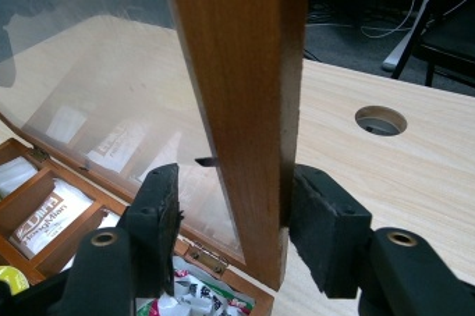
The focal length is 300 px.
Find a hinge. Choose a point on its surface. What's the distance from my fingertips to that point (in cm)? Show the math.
Where the fingertips would meet: at (230, 184), depth: about 11.2 cm
Hinge: at (202, 255), depth: about 17.6 cm
Forward = object depth - fingertip depth = 17.6 - 11.2 = 6.4 cm
Right of the fingertips: about -1.1 cm
Down from the fingertips: about 4.5 cm
Distance = sqrt(forward^2 + right^2 + down^2) = sqrt(6.4^2 + (-1.1)^2 + 4.5^2) = 7.9 cm
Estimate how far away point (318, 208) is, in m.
0.08
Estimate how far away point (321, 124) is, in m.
0.32
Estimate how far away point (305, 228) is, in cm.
8.6
